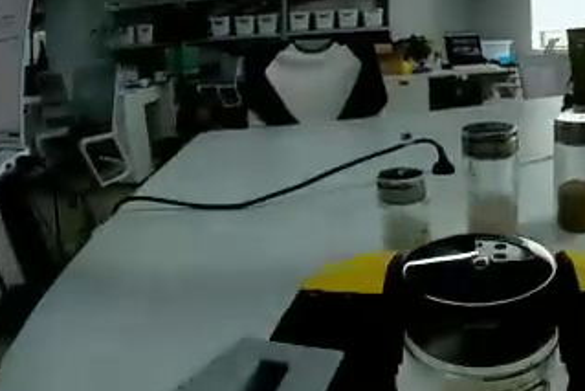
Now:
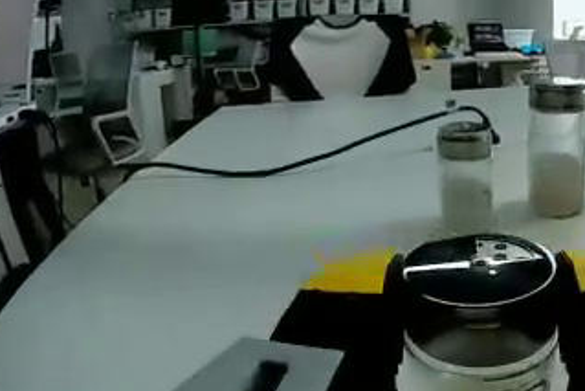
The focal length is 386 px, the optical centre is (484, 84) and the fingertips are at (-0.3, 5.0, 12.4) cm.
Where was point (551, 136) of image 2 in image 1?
[486, 179]
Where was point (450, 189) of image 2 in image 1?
[389, 231]
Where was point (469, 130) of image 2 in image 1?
[403, 176]
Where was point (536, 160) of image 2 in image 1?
[472, 200]
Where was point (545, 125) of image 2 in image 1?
[480, 169]
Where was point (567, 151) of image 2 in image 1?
[501, 192]
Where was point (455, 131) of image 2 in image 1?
[391, 177]
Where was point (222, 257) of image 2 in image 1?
[205, 285]
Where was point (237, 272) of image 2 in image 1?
[217, 298]
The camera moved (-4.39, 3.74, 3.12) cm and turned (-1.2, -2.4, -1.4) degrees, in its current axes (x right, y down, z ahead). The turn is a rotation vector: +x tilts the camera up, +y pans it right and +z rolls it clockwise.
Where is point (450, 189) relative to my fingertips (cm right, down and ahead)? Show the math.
In image 1: (389, 231)
Lens distortion: too large to triangulate
Estimated depth ≈ 30.0 cm
Right of the camera ≈ -2.7 cm
Down from the camera ≈ 8.4 cm
From the fingertips = (right, down, depth) - fingertips = (-2.7, 8.4, 30.0) - (-0.3, 5.0, 12.4) = (-2.4, 3.4, 17.6) cm
Between the fingers? no
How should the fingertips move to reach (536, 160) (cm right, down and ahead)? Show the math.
In image 1: (472, 200)
Lens distortion: small
Without the rotation = (472, 200) rotated by (1.2, 2.4, 1.4) degrees = (485, 191)
Parallax in x = 485 - 536 = -51 px
Pixels from centre = 485 - 484 = 1 px
Depth = (focal length × move right - pixels from centre × move ahead) / parallax = (386 × (-4.39) - 1 × 3.12) / (-51) = (-1694.54 - 3.12) / (-51) = -1697.66 / (-51) = 33.3 cm
Right of the camera ≈ 4.6 cm
Down from the camera ≈ 6.6 cm
From the fingertips = (right, down, depth) - fingertips = (4.6, 6.6, 33.3) - (-0.3, 5.0, 12.4) = (4.9, 1.6, 20.9) cm
Between the fingers? no
